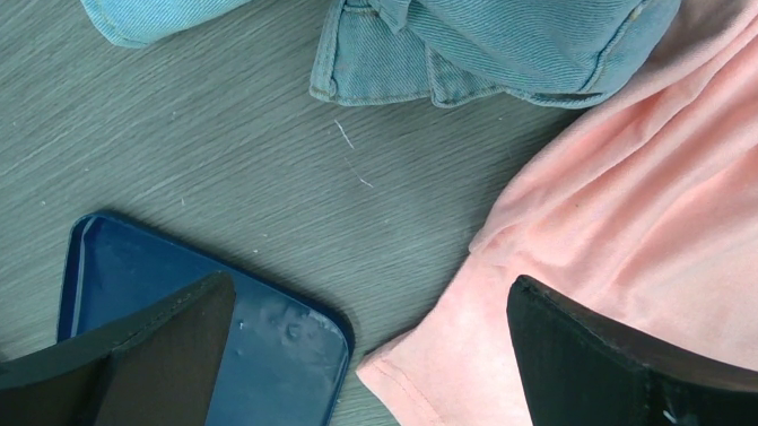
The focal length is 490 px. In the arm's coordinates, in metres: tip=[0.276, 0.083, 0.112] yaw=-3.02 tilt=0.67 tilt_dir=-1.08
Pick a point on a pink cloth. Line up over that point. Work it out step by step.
Pink cloth: at (679, 215)
Where the gripper would land: (425, 212)
Error right in the image ~ 0.112 m
Error up in the image ~ 0.008 m
Image right, in the arm's axes = (cos(yaw), sin(yaw)) = (cos(-3.02), sin(-3.02)) = (-0.993, -0.121)
Image up, in the arm's axes = (-sin(yaw), cos(yaw)) = (0.121, -0.993)
Move = error right * image right + error up * image up = 0.112 * (-0.993, -0.121) + 0.008 * (0.121, -0.993) = (-0.110, -0.021) m
Goal = tip + move = (0.276, 0.083) + (-0.110, -0.021) = (0.166, 0.062) m
Distance to move = sqrt((-0.110)**2 + (-0.021)**2) = 0.112 m
Lined up already (within 0.02 m)? 0.112 >= 0.02, so no
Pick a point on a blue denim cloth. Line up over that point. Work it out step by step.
Blue denim cloth: at (460, 25)
Where the gripper would land: (425, 212)
Error right in the image ~ 0.022 m
Error up in the image ~ 0.078 m
Image right, in the arm's axes = (cos(yaw), sin(yaw)) = (cos(-3.02), sin(-3.02)) = (-0.993, -0.121)
Image up, in the arm's axes = (-sin(yaw), cos(yaw)) = (0.121, -0.993)
Move = error right * image right + error up * image up = 0.022 * (-0.993, -0.121) + 0.078 * (0.121, -0.993) = (-0.012, -0.080) m
Goal = tip + move = (0.276, 0.083) + (-0.012, -0.080) = (0.264, 0.003) m
Distance to move = sqrt((-0.012)**2 + (-0.080)**2) = 0.081 m
Lined up already (within 0.02 m)? 0.081 >= 0.02, so no
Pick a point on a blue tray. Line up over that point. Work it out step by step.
Blue tray: at (130, 266)
Where the gripper would land: (425, 212)
Error right in the image ~ -0.182 m
Error up in the image ~ -0.044 m
Image right, in the arm's axes = (cos(yaw), sin(yaw)) = (cos(-3.02), sin(-3.02)) = (-0.993, -0.121)
Image up, in the arm's axes = (-sin(yaw), cos(yaw)) = (0.121, -0.993)
Move = error right * image right + error up * image up = -0.182 * (-0.993, -0.121) + (-0.044) * (0.121, -0.993) = (0.175, 0.066) m
Goal = tip + move = (0.276, 0.083) + (0.175, 0.066) = (0.451, 0.149) m
Distance to move = sqrt(0.175**2 + 0.066**2) = 0.187 m
Lined up already (within 0.02 m)? 0.187 >= 0.02, so no
